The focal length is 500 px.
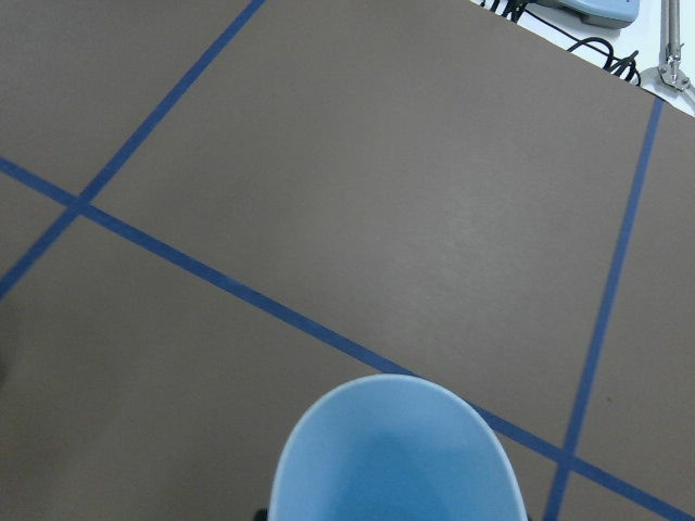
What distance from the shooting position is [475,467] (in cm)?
16.6

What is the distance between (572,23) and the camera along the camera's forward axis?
0.701m

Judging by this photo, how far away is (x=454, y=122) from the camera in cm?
45.6

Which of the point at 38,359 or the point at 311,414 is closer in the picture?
the point at 311,414

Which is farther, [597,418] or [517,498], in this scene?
[597,418]

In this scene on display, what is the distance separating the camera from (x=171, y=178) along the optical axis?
1.249 feet

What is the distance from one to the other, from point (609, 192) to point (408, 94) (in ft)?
0.670

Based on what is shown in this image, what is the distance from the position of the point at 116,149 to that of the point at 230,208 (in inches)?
3.90

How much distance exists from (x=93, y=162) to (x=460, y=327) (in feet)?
0.986

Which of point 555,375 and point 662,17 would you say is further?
point 662,17

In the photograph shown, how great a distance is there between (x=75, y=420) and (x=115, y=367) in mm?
37

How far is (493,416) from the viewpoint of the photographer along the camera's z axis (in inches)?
13.80

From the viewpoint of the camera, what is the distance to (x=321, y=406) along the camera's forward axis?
0.158 metres

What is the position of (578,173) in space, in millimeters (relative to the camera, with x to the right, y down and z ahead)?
(211, -79, 459)

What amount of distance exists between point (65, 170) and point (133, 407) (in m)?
0.182

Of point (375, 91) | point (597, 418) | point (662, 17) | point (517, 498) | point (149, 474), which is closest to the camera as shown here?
point (517, 498)

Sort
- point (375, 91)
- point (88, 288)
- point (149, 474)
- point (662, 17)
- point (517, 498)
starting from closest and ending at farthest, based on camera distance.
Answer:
point (517, 498) → point (149, 474) → point (88, 288) → point (375, 91) → point (662, 17)

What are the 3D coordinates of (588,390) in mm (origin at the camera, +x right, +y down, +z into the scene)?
(179, 98, 373)

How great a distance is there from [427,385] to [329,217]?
0.792 feet

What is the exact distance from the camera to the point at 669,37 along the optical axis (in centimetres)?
73.0

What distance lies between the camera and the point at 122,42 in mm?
424

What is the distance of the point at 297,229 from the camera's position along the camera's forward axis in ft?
1.255

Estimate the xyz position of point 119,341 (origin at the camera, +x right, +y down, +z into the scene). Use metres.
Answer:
(-0.148, 0.054, 0.325)
